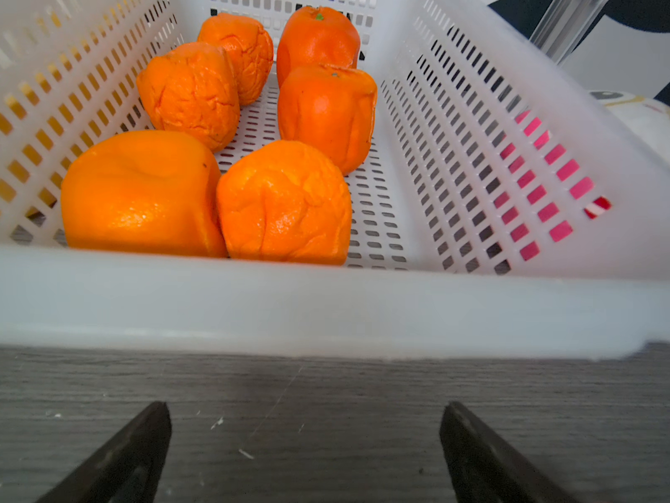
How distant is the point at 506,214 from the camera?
149mm

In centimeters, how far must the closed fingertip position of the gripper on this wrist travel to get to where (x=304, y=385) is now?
5.0

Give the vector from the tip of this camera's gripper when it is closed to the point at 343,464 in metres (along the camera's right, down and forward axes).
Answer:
(0.012, 0.039, 0.033)

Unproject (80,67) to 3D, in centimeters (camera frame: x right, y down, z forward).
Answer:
(-14.5, -9.8, 14.8)

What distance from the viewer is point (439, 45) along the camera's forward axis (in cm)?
22.0

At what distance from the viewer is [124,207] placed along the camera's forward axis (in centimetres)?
10.4

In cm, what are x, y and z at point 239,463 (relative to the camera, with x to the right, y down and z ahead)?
(-4.2, 8.6, 11.9)

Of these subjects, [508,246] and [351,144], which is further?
[351,144]

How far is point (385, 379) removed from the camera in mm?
153

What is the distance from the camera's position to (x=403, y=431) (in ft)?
0.462

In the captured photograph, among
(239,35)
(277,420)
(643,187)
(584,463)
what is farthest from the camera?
(239,35)

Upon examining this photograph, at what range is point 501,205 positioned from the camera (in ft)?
0.500

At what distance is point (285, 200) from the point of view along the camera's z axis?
12.2 centimetres

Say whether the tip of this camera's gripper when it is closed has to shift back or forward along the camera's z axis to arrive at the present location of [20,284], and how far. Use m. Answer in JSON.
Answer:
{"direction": "back", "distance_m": 0.042}

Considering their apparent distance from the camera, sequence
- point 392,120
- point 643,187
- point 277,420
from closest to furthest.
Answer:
point 643,187 < point 277,420 < point 392,120

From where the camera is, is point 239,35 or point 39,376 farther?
point 239,35

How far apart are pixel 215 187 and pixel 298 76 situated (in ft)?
0.297

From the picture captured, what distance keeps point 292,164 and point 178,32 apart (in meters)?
0.231

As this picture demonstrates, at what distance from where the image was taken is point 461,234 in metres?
0.177

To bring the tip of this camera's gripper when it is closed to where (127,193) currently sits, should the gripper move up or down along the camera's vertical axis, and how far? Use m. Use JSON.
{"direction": "up", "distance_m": 0.073}

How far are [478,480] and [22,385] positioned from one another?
0.186 meters

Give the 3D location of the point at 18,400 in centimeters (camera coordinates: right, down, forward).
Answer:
(-14.2, 6.2, 11.3)

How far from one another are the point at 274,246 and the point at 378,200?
120mm

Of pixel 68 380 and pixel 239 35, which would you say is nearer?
pixel 68 380

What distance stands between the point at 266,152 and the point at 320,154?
25mm

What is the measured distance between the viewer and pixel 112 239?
0.103 meters

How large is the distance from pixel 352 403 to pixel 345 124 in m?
0.148
